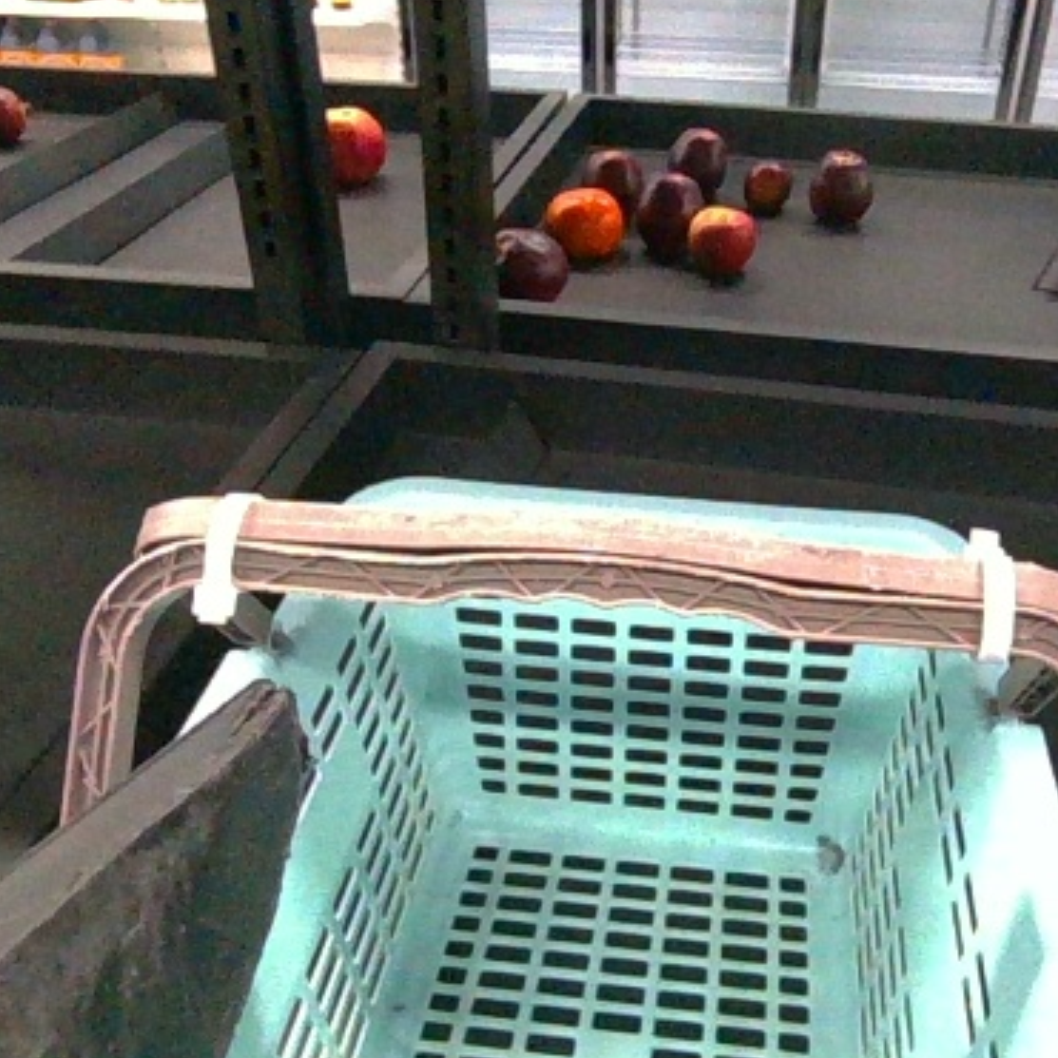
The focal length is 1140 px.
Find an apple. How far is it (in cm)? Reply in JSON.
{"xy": [725, 235], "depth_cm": 123.3}
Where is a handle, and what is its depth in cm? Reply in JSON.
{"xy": [295, 548], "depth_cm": 31.6}
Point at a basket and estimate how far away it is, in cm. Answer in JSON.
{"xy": [682, 845], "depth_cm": 58.1}
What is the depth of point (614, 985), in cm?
51.5
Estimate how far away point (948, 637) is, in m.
0.29
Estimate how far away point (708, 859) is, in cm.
57.5
